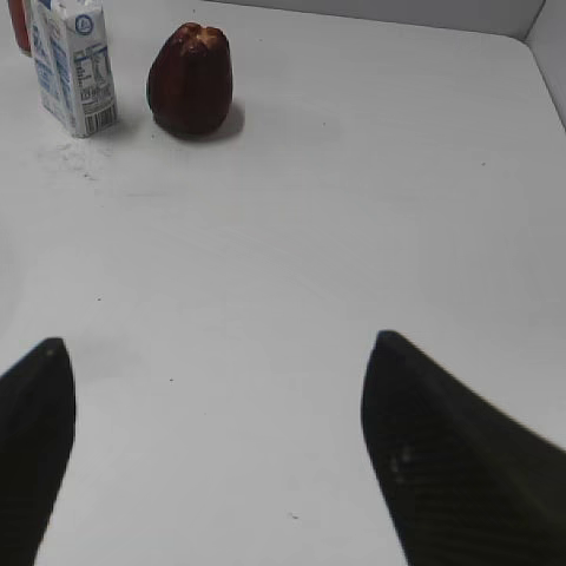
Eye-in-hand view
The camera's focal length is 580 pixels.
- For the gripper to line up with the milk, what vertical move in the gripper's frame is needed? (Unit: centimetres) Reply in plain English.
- About 2.5 centimeters up.
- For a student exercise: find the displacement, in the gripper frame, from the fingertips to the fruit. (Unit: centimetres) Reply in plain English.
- 2.0 centimeters to the left, 1.4 centimeters up and 38.0 centimeters forward from the fingertips.
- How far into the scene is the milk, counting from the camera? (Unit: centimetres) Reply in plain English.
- Roughly 45.0 centimeters from the viewpoint.
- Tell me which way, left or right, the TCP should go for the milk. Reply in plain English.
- Left, I think.
